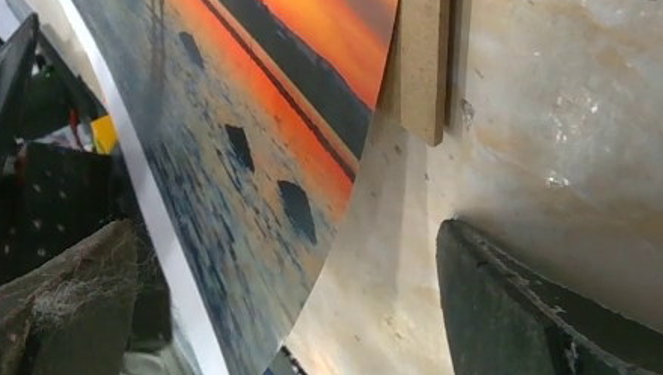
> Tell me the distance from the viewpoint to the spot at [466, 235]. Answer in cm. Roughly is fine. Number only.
13
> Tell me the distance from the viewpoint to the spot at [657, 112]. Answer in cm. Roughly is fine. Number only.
9
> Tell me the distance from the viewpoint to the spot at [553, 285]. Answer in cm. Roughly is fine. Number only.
11
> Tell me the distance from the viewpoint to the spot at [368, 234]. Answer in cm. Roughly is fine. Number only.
20
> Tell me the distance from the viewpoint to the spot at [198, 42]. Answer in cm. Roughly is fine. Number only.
21
